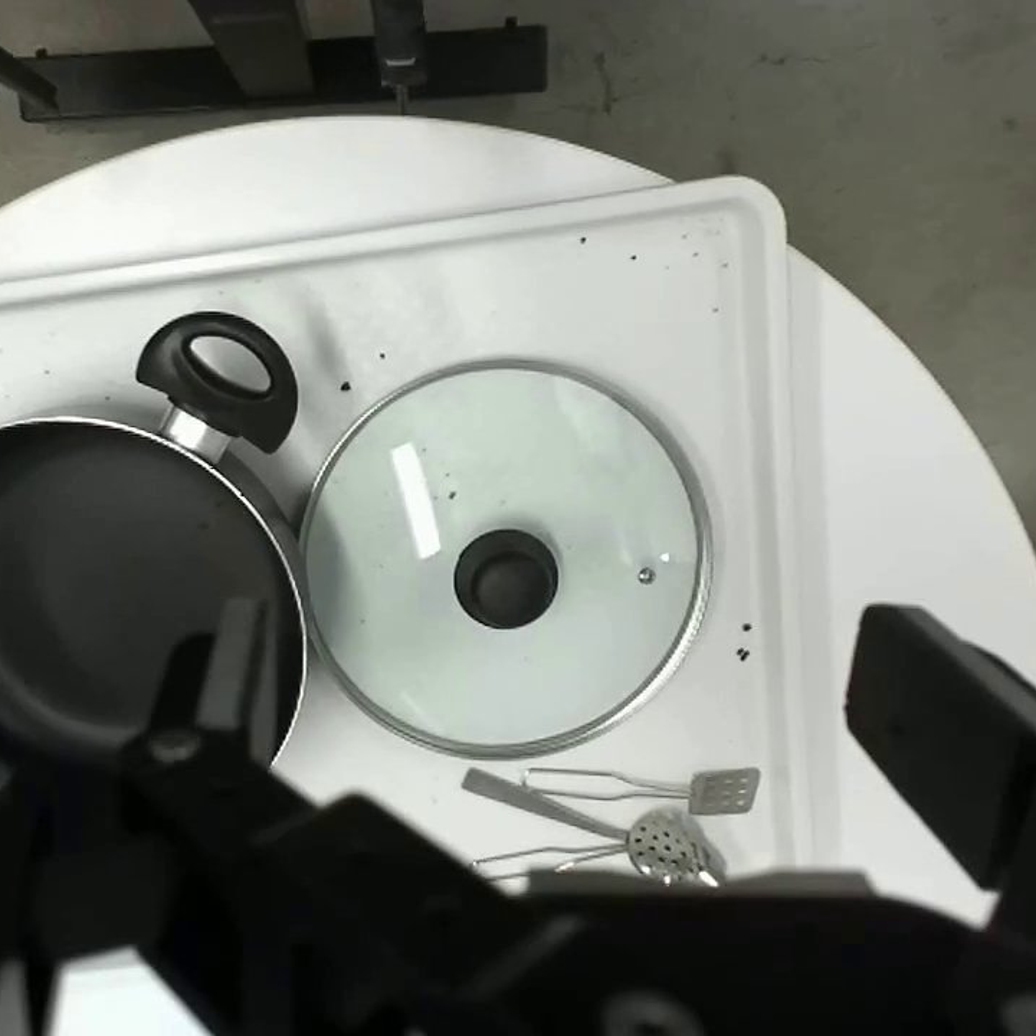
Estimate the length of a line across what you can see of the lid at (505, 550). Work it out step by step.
True span ≈ 24.3 cm
Opposite edges: (505, 366), (505, 756)
Span in pixels = 756 - 366 = 390 px
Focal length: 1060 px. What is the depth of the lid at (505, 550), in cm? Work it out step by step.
Distance = focal length · true span / span in pixels = 1060 · 24.3 / 390 = 66.0 cm
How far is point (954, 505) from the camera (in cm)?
61.4
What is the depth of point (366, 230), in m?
0.59
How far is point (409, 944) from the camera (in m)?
0.08
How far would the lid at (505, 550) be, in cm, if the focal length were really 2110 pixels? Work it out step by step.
Distance = focal length · true span / span in pixels = 2110 · 24.3 / 390 = 131.5 cm
